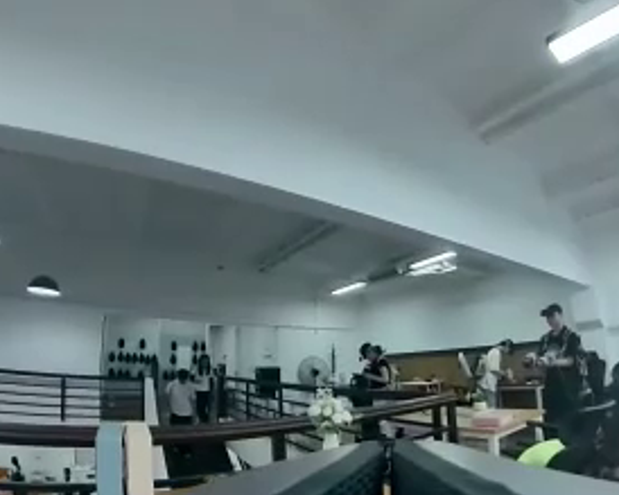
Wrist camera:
distance from camera to pixel [443, 123] - 9.3 feet
depth of pixel [439, 7] - 7.0 feet
sensor-to-pixel [532, 100] distance - 8.3 feet
pixel [489, 145] / pixel [312, 102] distance - 6.8 feet
pixel [489, 145] camera depth - 10.3 feet
deeper object, pixel [376, 139] vs pixel [109, 439] - pixel [376, 139]
pixel [109, 439] ↔ pixel [532, 100] distance - 11.5 feet
camera range to pixel [312, 102] - 6.9 feet
